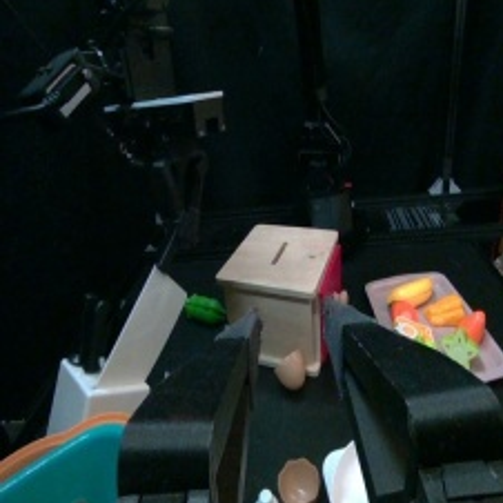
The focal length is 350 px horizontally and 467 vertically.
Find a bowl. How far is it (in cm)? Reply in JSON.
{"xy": [299, 479], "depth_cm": 37.1}
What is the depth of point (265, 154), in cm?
90.6
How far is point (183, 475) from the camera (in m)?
0.068
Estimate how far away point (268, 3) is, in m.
0.798
